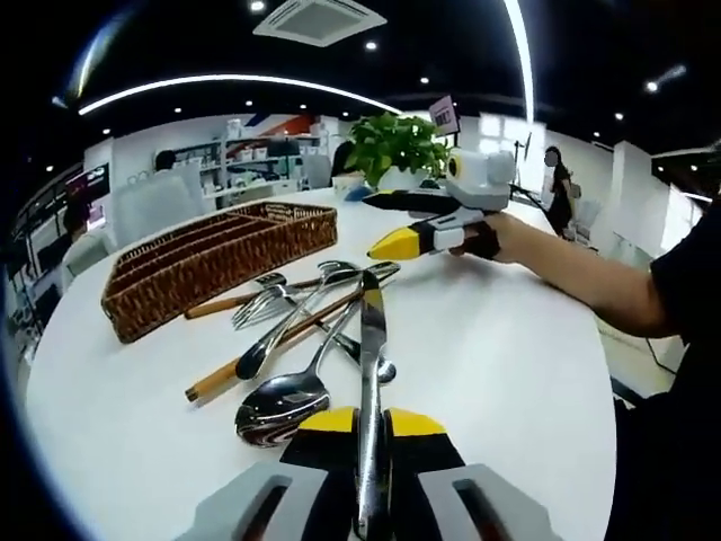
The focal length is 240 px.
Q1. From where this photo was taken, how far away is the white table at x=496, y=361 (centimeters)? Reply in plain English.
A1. The white table at x=496, y=361 is at a depth of 15.7 centimeters.

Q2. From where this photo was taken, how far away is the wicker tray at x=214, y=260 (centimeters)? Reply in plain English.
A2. The wicker tray at x=214, y=260 is at a depth of 21.0 centimeters.

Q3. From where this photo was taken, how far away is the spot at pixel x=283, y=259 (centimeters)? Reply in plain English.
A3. The spot at pixel x=283, y=259 is at a depth of 28.7 centimeters.

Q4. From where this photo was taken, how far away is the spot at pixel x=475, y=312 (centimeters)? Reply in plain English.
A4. The spot at pixel x=475, y=312 is at a depth of 21.1 centimeters.

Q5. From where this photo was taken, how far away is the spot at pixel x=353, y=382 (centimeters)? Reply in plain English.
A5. The spot at pixel x=353, y=382 is at a depth of 14.0 centimeters.

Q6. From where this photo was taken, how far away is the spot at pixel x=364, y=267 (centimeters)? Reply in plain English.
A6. The spot at pixel x=364, y=267 is at a depth of 28.9 centimeters.

